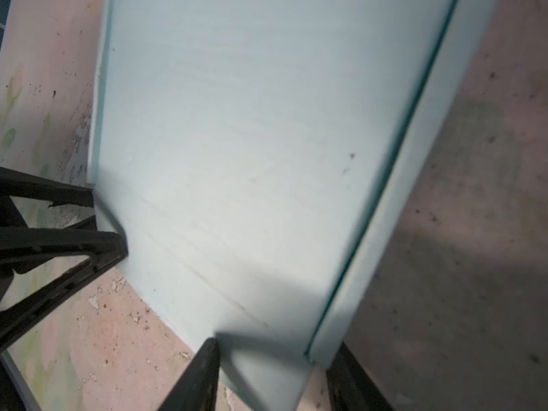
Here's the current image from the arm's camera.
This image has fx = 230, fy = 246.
**So how far away from us is the spot at (318, 101) in this picture? (Unit: millimetres) Use a full sentence.**
The spot at (318, 101) lies at roughly 67 mm from the camera.

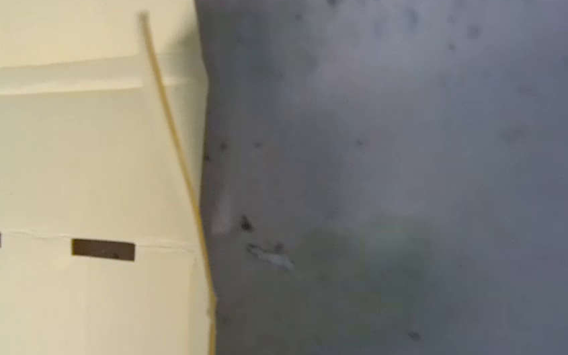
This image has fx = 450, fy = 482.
**So how far away from us is the spot at (176, 310) in this picture? (Unit: millimetres) Use a full sentence.**
The spot at (176, 310) lies at roughly 112 mm from the camera.

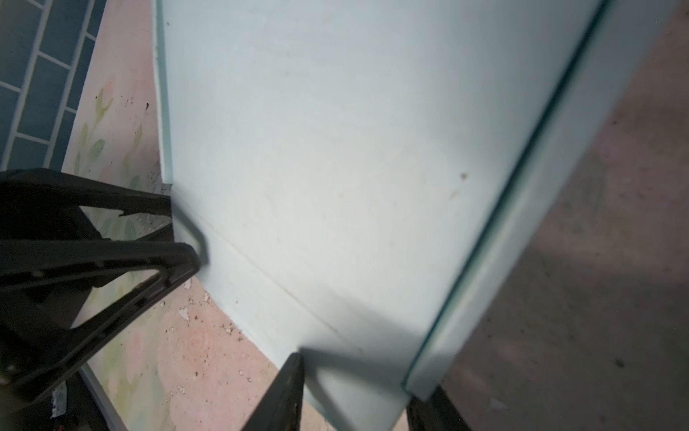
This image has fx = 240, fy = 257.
**So how far away from us is the spot at (530, 274) in this picture? (Unit: millimetres) Use a full sentence.**
The spot at (530, 274) lies at roughly 102 mm from the camera.

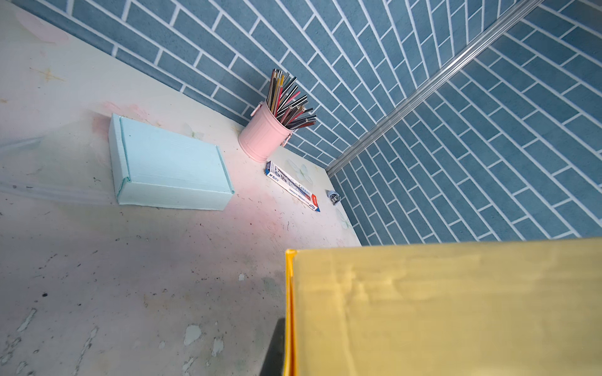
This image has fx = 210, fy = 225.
**So how far away from us is the spot at (369, 190) in this picture? (Unit: millimetres) Use a full sentence.**
The spot at (369, 190) lies at roughly 864 mm from the camera.

